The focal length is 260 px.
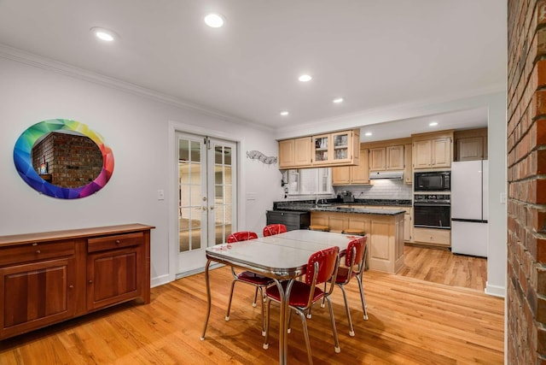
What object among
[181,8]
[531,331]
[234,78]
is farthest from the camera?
[234,78]

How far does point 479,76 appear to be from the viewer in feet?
9.35

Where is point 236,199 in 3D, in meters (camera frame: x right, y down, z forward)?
(-0.64, 0.30, 4.57)

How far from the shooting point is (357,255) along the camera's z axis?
2.34 meters

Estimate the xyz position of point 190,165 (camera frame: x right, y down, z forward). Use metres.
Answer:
(-1.23, -0.26, 3.88)

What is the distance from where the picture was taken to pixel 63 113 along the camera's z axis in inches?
105

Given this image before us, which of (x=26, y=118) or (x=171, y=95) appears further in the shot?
(x=171, y=95)

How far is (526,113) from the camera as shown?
2.67 feet

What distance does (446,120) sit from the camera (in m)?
4.52

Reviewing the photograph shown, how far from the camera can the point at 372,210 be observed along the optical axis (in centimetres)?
416

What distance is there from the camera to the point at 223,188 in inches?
172

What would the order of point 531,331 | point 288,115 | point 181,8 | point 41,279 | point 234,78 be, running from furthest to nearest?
point 288,115 > point 234,78 > point 41,279 > point 181,8 > point 531,331

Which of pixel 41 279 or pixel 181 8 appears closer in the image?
pixel 181 8

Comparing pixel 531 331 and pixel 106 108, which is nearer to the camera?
pixel 531 331

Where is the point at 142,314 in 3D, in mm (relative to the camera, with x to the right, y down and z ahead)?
(-1335, 1340, 2643)

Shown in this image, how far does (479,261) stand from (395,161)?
8.45ft

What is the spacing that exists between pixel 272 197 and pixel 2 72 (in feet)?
13.0

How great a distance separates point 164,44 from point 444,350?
3.42 meters

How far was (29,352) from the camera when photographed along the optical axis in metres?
2.01

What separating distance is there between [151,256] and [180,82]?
2203 mm

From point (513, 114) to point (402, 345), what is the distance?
188cm

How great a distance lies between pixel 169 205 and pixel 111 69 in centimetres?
172

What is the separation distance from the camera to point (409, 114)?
3723 millimetres
